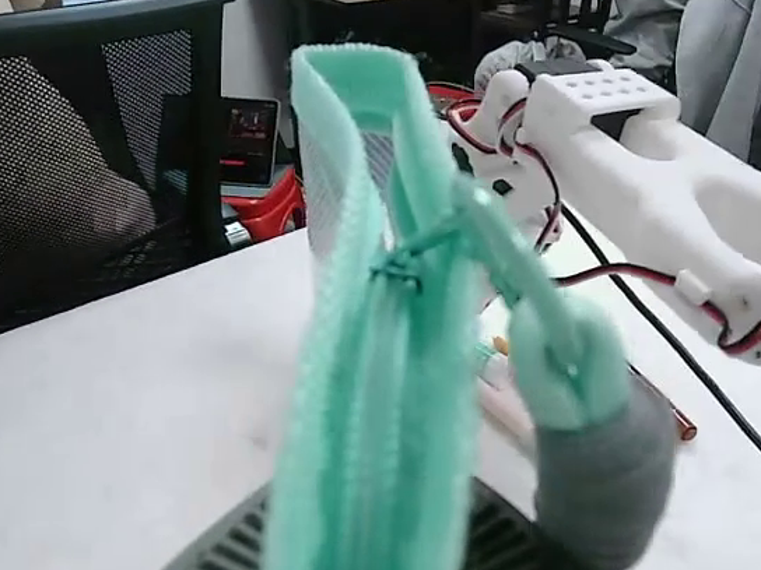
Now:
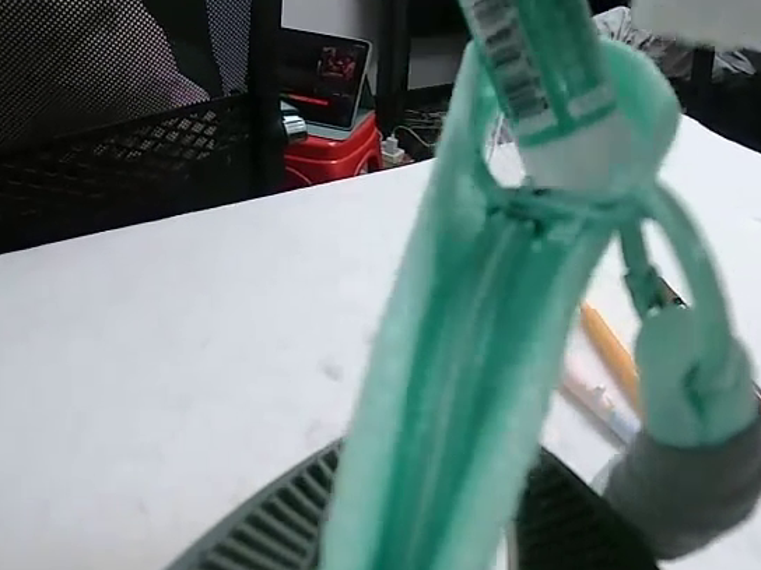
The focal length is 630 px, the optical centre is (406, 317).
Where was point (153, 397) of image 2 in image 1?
[83, 492]
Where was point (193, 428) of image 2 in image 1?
[127, 518]
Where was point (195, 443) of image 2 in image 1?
[129, 533]
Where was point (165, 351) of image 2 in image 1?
[92, 443]
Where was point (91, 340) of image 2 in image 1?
[16, 442]
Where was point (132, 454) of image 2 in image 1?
[66, 554]
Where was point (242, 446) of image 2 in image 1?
[178, 528]
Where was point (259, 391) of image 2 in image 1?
[191, 470]
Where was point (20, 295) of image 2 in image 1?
out of view
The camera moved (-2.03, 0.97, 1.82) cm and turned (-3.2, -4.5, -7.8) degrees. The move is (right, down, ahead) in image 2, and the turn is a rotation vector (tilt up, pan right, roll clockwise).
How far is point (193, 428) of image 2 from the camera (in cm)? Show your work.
Same point in image 1: (127, 518)
Lens distortion: small
Corrected for the turn = (127, 518) rotated by (3.2, 4.5, 7.8) degrees = (167, 440)
Parallax in x = 167 - 193 = -26 px
Pixels from centre = 167 - 406 = -239 px
Depth = (focal length · move right - pixels from centre · move ahead) / parallax = (630 · (-2.03) - (-239) · 1.82) / (-26) = (-1278.9 - (-434.98)) / (-26) = -843.92 / (-26) = 32.5 cm
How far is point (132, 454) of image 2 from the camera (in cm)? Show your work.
Same point in image 1: (66, 554)
Lens distortion: small
Corrected for the turn = (66, 554) rotated by (3.2, 4.5, 7.8) degrees = (108, 464)
Parallax in x = 108 - 132 = -24 px
Pixels from centre = 108 - 406 = -298 px
Depth = (focal length · move right - pixels from centre · move ahead) / parallax = (630 · (-2.03) - (-298) · 1.82) / (-24) = (-1278.9 - (-542.36)) / (-24) = -736.54 / (-24) = 30.7 cm
